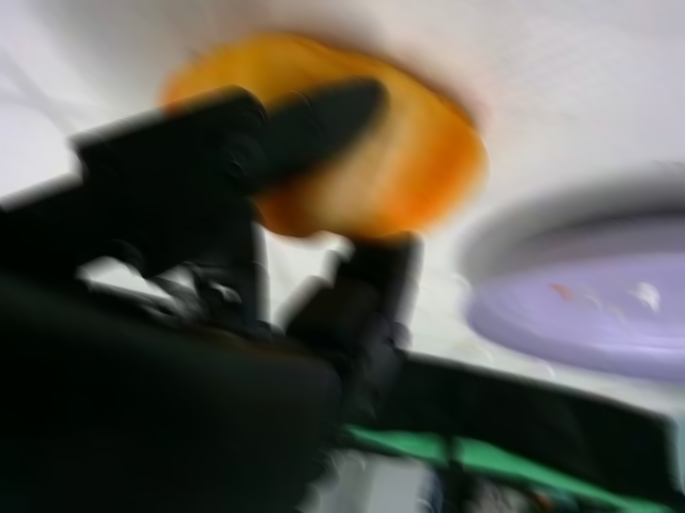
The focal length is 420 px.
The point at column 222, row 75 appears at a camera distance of 11.4 centimeters.
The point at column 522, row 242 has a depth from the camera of 18.8 centimeters.
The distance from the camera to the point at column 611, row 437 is 75.0 centimeters.
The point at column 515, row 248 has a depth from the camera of 19.5 centimeters.
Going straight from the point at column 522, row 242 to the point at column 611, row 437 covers 76.8 centimeters.
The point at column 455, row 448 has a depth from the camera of 75.7 centimeters.
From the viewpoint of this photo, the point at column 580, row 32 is 9.5 centimeters away.
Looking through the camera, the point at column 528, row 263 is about 16.2 centimeters away.
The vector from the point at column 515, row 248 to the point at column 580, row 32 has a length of 11.4 centimeters.
